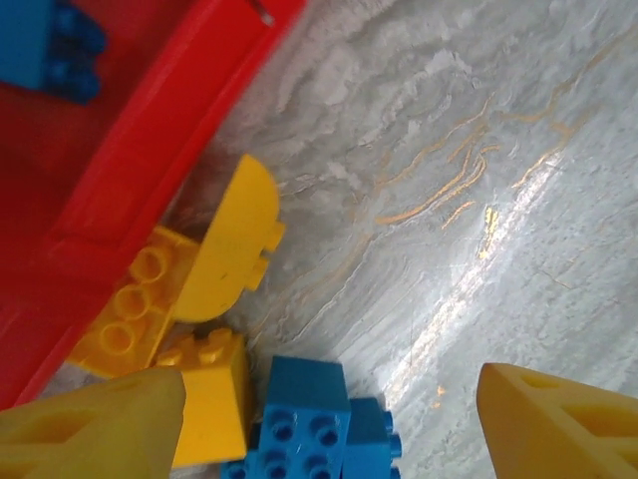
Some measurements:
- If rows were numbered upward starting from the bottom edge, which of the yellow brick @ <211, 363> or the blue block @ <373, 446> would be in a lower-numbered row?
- the blue block
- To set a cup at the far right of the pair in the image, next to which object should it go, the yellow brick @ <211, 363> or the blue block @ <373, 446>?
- the blue block
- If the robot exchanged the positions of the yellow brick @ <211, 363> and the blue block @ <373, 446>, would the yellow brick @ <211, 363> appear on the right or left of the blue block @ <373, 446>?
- right
